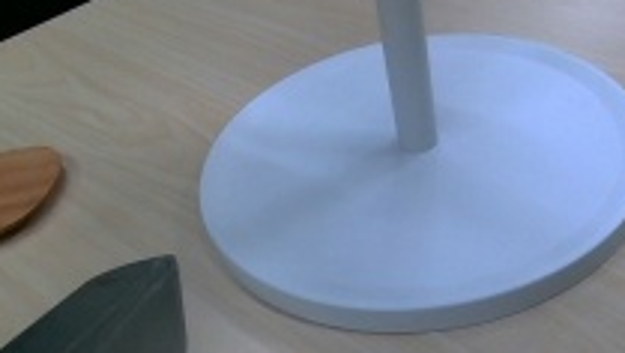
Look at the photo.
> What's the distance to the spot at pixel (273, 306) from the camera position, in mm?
Roughly 259 mm
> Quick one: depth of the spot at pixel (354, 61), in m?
Roughly 0.379 m
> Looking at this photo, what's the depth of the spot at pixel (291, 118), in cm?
Roughly 34.6 cm
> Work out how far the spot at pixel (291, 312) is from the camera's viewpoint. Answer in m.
Roughly 0.251 m
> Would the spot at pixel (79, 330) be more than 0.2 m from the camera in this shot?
Nope
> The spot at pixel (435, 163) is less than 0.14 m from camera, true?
Nope
